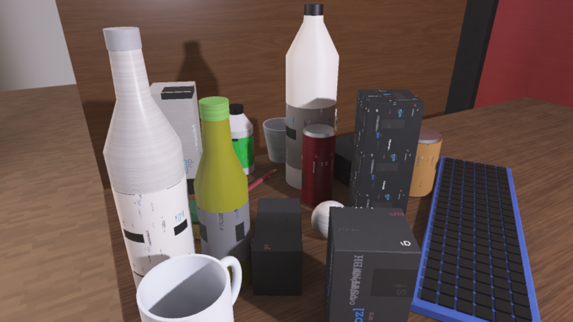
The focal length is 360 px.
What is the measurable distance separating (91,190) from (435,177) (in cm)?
194.8

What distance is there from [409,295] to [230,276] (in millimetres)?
206

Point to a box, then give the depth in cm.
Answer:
(369, 265), 31.4 cm

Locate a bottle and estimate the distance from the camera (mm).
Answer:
(309, 86), 572 mm

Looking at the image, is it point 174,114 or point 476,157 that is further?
point 476,157

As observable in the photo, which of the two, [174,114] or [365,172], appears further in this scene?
[174,114]

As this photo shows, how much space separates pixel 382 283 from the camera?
0.323 metres

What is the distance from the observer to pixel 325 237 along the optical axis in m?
0.507

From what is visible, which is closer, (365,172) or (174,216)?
(174,216)

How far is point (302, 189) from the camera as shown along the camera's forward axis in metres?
0.603

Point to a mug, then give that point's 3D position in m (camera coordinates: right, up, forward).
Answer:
[190, 290], at (-0.099, -0.133, 0.367)

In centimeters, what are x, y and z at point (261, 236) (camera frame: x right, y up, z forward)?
(-2.9, -9.0, 42.3)

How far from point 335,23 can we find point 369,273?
95.8cm

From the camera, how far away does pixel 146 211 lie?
36.2 centimetres

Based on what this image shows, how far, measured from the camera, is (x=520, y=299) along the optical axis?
0.404 meters

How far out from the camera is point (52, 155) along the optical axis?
2.464m

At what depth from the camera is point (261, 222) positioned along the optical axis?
0.449m

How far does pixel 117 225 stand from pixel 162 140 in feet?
0.913

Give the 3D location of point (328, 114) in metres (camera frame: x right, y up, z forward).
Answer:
(0.071, 0.078, 0.602)

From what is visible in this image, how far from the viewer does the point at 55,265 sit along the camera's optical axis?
1.489m
